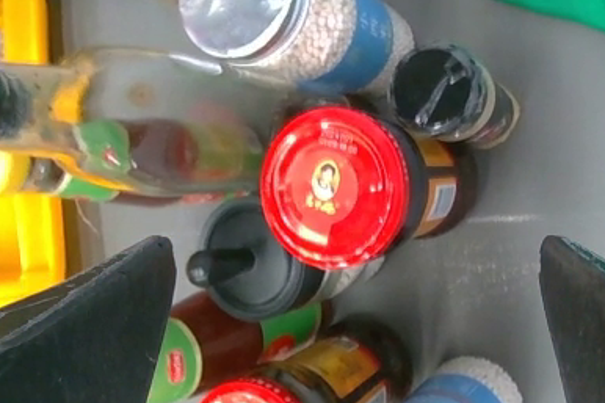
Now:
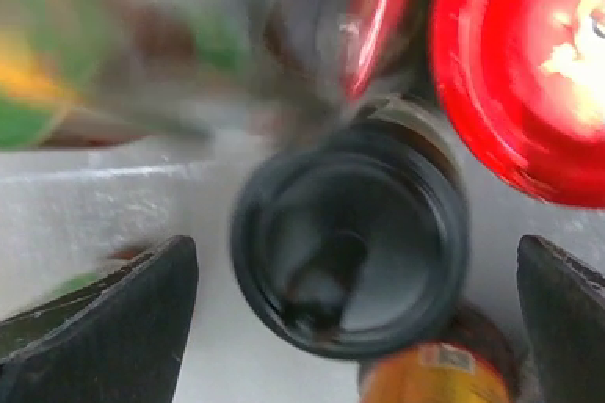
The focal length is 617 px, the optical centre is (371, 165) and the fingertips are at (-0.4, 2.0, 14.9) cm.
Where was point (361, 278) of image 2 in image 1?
[247, 272]
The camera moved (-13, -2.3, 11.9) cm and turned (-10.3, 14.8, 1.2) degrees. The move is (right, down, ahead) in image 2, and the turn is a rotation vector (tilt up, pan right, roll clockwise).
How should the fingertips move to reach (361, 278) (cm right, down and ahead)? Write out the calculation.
Same point in image 1: (247, 272)
Lens distortion: small
Without the rotation = (247, 272) rotated by (10.3, -14.8, -1.2) degrees = (72, 168)
Parallax in x = 72 − 361 = -289 px
Pixels from centre = 72 − 371 = -299 px
Depth = (focal length × move right − pixels from centre × move ahead) ÷ parallax = (617 × (-13) − (-299) × 11.9) ÷ (-289) = (-8021 − (-3558.1)) ÷ (-289) = -4462.9 ÷ (-289) = 15.4 cm
Right of the camera = (x − centre x) × depth ÷ focal length = (361 − 371) × 15.4 ÷ 617 = -0.2 cm
Down from the camera = (y − centre y) × depth ÷ focal length = (278 − 165) × 15.4 ÷ 617 = 2.8 cm
Offset = (right, down, depth) − fingertips = (-0.2, 2.8, 15.4) − (-0.4, 2.0, 14.9) = (0.2, 0.8, 0.5) cm
Would the fingertips close on that exact spot? yes
